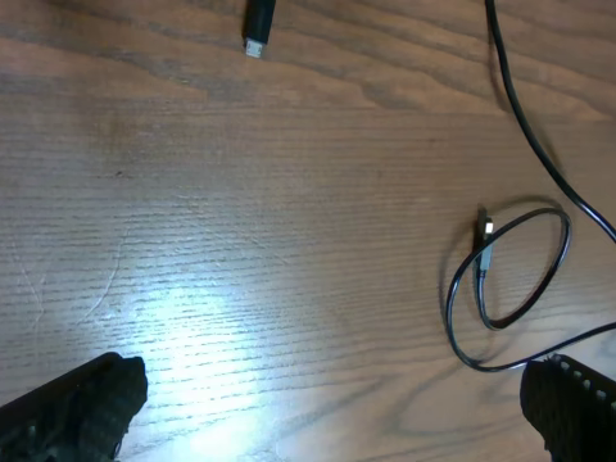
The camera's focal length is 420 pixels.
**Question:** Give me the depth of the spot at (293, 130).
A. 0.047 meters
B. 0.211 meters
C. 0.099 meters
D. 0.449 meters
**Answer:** B

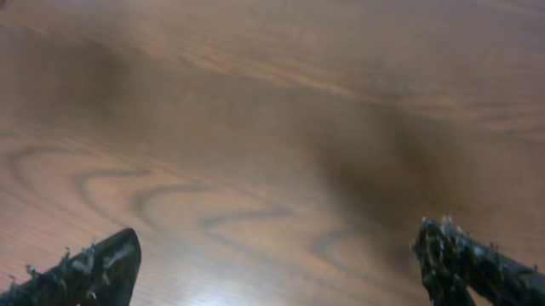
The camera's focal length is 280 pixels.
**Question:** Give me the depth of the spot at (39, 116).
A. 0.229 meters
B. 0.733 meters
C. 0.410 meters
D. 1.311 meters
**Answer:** C

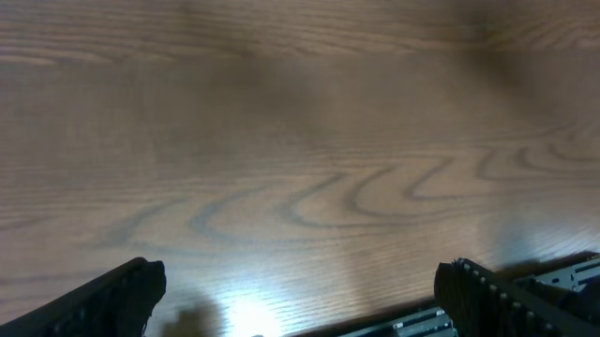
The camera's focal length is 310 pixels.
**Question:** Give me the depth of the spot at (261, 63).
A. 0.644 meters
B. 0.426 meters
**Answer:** B

